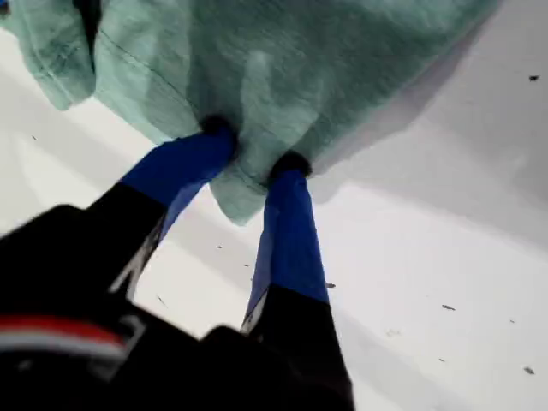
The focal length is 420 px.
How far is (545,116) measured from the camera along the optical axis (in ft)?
0.35

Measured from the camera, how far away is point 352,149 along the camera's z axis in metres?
0.14

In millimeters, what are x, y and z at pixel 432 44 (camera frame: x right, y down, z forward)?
(40, -40, 104)

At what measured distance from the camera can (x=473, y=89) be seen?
0.360 feet

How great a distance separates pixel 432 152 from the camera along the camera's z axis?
0.410ft

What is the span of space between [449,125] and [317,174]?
4.7 cm

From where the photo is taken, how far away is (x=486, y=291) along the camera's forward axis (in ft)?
0.48

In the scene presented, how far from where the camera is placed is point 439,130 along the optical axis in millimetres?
120

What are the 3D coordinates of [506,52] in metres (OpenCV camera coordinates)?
(0.056, -0.037, 0.101)

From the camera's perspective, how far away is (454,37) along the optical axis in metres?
0.10

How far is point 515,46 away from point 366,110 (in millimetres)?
39

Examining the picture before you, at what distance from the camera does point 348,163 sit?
5.54 inches

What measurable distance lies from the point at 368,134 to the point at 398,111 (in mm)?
12

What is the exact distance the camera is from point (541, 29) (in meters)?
0.10

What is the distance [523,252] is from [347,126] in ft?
0.22

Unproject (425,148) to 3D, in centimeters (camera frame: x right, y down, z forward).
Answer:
(4.6, -1.7, 12.5)

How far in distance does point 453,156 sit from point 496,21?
0.122 feet
